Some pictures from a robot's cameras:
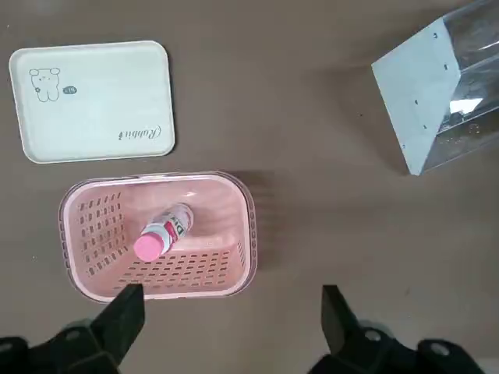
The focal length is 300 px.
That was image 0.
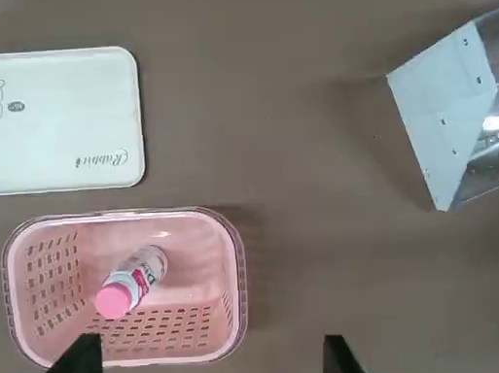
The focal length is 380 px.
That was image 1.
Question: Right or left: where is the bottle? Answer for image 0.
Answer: Left.

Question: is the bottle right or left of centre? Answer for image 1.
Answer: Left.

